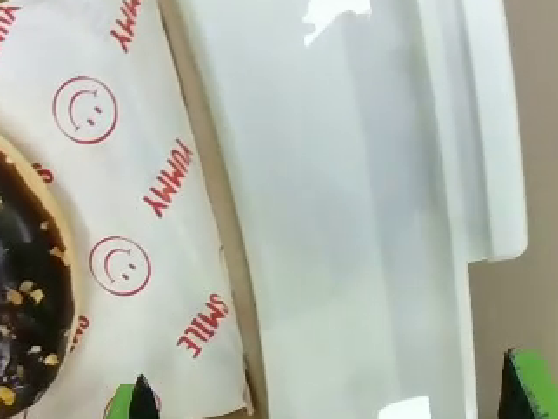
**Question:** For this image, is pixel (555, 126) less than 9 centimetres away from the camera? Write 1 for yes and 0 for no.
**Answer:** 0

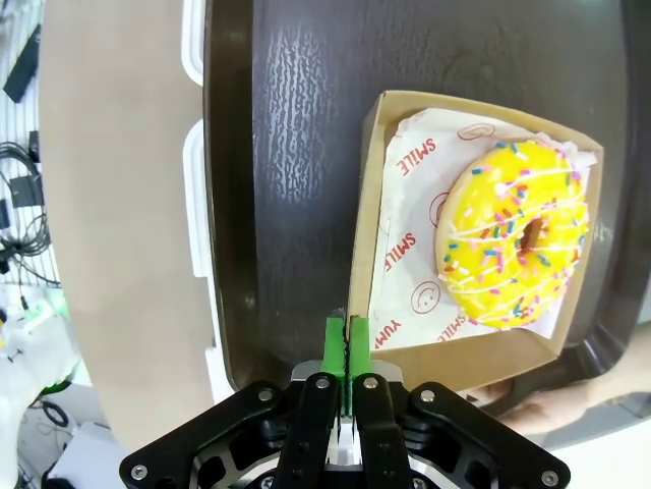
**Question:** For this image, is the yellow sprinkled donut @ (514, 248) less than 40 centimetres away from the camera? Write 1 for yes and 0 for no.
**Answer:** 1

